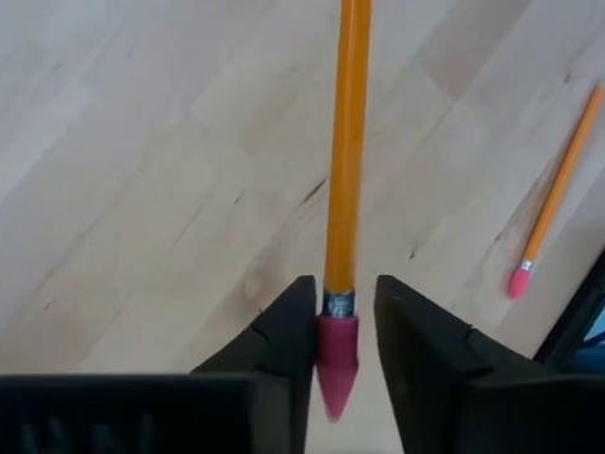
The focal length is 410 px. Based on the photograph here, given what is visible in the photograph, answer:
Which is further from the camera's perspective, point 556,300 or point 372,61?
point 556,300

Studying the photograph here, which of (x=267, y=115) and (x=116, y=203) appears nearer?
(x=116, y=203)

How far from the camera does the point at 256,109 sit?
0.276 m

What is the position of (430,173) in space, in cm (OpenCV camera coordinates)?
(9.6, -4.0, 30.6)

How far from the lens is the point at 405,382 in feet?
0.277

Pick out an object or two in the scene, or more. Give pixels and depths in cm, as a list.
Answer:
- pencil (345,150): 9.0 cm

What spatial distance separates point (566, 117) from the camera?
333mm

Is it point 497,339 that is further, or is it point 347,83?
point 497,339

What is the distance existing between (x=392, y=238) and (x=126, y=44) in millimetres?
219

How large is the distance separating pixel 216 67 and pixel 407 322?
239 mm

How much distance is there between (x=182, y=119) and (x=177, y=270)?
0.322ft

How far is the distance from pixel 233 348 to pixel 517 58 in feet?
1.140

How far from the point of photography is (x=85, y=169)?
0.830 ft

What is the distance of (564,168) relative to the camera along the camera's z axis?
1.079 feet

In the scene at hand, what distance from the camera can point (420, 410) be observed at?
77 mm

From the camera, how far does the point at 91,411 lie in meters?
0.036

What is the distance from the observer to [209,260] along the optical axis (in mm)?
270

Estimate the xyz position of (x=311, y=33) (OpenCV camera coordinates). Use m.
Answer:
(0.007, -0.134, 0.284)
